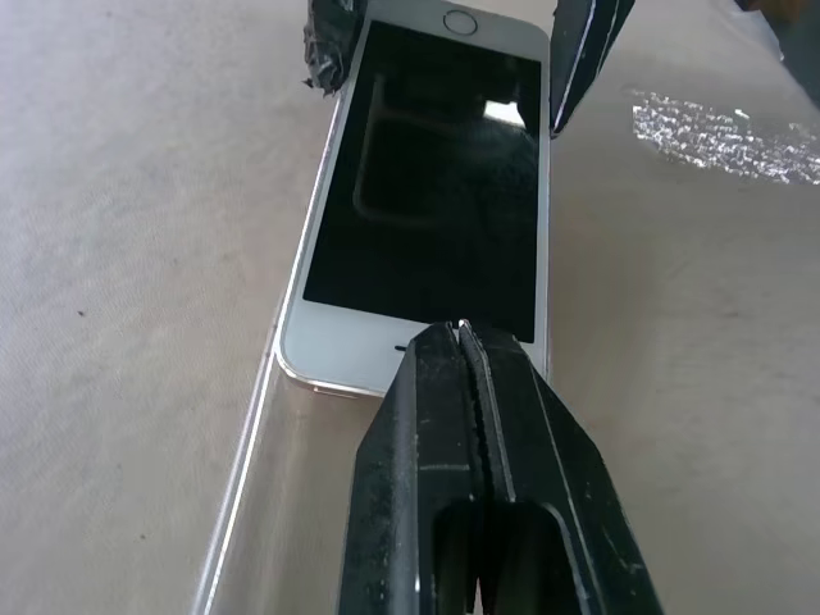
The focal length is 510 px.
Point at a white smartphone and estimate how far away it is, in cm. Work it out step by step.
Pixel: (428, 223)
Edges: (312, 196), (547, 198)
Size in pixels = √((547 − 312)² + (198 − 196)²) = 235 px
Actual size ≈ 5.6 cm
Depth = focal length × actual size / size in pixels = 510 × 5.6 / 235 = 12.2 cm
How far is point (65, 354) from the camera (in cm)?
10.2
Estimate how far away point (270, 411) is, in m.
0.101
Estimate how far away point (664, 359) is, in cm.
11.4
